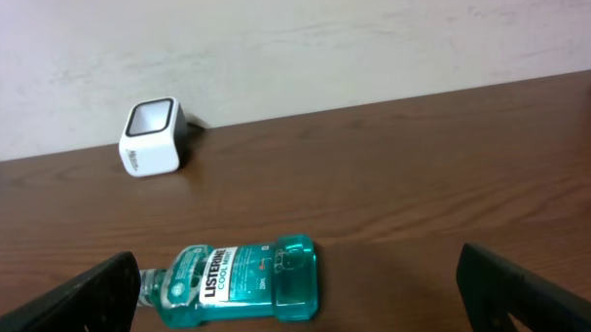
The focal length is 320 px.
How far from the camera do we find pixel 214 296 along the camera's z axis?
0.249 m

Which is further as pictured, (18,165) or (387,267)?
(18,165)

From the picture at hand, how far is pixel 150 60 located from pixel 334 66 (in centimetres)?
32.3

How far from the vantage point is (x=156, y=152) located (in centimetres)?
47.0

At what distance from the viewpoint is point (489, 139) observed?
0.433 m

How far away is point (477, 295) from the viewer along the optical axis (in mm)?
86

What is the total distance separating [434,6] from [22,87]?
0.739 metres

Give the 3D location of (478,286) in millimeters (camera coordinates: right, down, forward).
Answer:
(49, 33, 86)

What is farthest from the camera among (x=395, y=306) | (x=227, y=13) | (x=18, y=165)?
(x=18, y=165)

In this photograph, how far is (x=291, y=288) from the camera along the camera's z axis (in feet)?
0.799

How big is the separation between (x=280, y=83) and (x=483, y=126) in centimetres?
33.3

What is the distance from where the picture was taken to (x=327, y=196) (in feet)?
1.265

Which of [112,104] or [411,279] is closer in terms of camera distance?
[411,279]

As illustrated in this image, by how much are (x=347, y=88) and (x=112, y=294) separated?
54.2cm

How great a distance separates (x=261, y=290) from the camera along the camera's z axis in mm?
247

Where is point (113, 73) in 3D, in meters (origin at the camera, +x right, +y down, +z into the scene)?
(-0.327, -0.166, 0.557)

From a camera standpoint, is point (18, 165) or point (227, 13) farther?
point (18, 165)

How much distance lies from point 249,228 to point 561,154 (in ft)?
1.259

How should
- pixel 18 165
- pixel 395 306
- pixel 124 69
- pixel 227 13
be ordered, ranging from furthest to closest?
pixel 18 165 > pixel 124 69 > pixel 227 13 > pixel 395 306

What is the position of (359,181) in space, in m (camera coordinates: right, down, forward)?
(0.081, 0.019, 0.400)

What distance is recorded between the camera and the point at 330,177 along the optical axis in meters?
0.418

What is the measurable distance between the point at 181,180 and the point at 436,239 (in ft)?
1.155

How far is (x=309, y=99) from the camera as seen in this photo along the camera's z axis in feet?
1.920
